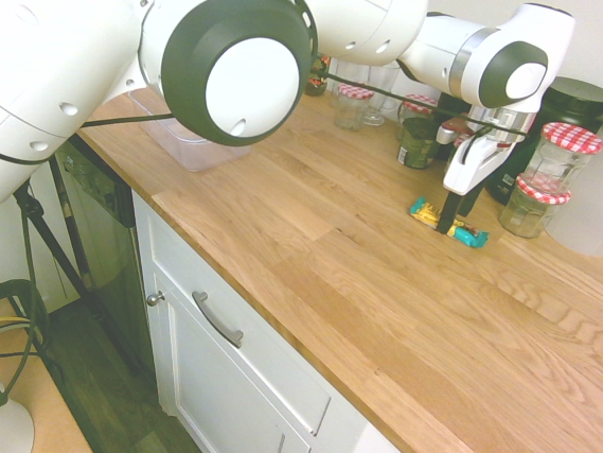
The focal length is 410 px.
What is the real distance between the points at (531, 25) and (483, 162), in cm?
19.0
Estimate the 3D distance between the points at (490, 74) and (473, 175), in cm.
15.1
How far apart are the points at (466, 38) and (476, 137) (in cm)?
13.1
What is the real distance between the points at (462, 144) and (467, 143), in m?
0.007
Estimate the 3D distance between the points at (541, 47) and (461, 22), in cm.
9.9
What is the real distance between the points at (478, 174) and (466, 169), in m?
0.040
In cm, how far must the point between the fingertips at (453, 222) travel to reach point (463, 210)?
4.1
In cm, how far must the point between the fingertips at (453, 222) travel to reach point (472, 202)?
5.1
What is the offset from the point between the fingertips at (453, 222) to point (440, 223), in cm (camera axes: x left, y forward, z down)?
3.7, -3.6, 0.0
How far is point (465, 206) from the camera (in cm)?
73.8
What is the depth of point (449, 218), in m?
0.667
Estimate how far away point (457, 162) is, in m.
0.587
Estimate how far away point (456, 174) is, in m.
0.591
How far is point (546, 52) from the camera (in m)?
0.506
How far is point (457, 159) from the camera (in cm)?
58.6
